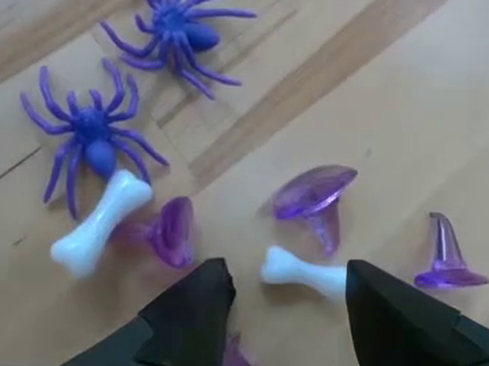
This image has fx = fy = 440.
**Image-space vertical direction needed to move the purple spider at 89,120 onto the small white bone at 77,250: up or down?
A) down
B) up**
A

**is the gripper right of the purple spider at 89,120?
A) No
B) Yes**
B

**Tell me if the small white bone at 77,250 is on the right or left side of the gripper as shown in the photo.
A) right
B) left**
B

